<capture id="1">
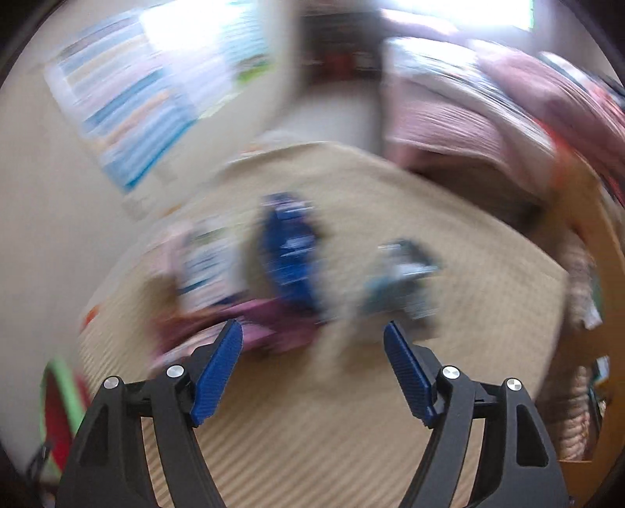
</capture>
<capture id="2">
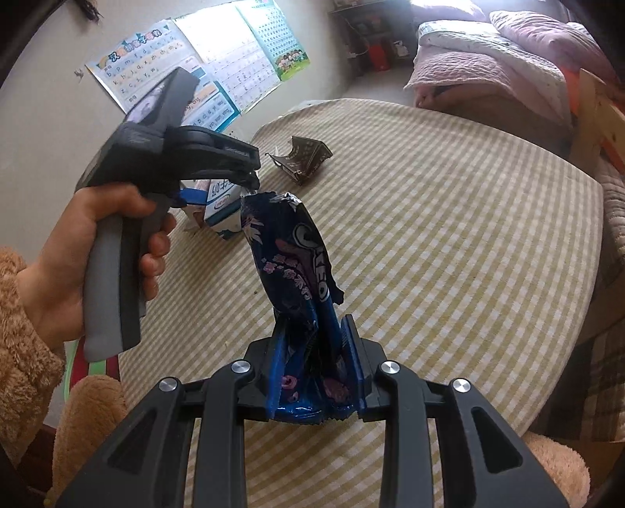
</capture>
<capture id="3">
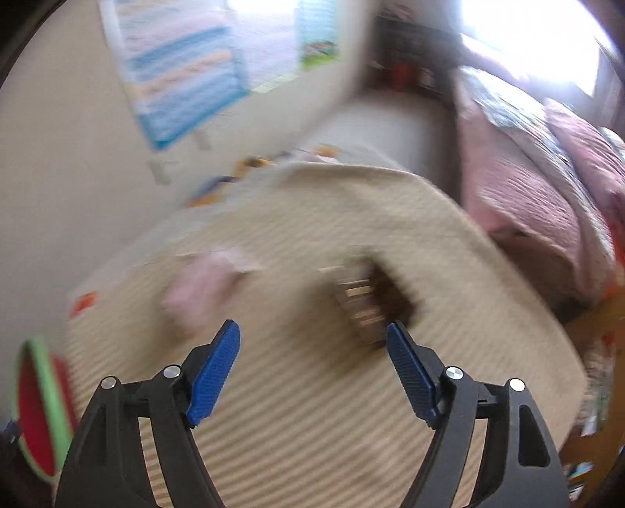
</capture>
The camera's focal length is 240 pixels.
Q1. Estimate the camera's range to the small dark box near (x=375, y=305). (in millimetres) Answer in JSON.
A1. {"result_mm": 183}

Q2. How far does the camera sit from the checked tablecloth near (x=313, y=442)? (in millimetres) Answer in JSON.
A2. {"result_mm": 141}

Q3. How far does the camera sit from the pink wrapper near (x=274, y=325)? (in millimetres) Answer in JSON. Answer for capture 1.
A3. {"result_mm": 182}

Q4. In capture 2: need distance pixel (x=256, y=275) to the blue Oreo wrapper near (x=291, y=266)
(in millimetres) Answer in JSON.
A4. {"result_mm": 112}

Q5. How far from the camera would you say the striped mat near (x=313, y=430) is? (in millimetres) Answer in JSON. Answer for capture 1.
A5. {"result_mm": 155}

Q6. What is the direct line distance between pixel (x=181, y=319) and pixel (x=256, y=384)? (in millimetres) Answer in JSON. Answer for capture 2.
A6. {"result_mm": 189}

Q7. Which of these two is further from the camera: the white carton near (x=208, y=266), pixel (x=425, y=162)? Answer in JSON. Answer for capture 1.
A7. {"result": "pixel (x=425, y=162)"}

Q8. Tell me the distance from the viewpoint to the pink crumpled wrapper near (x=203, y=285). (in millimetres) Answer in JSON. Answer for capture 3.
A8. {"result_mm": 173}

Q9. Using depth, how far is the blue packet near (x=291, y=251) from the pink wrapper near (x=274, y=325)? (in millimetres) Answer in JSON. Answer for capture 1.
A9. {"result_mm": 61}

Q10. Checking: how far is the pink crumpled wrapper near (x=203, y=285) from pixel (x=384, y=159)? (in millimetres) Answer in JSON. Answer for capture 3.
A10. {"result_mm": 276}

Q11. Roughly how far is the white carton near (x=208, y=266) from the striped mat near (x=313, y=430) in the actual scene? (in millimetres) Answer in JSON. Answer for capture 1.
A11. {"result_mm": 170}

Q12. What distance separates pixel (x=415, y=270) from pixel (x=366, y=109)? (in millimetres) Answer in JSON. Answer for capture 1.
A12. {"result_mm": 1577}

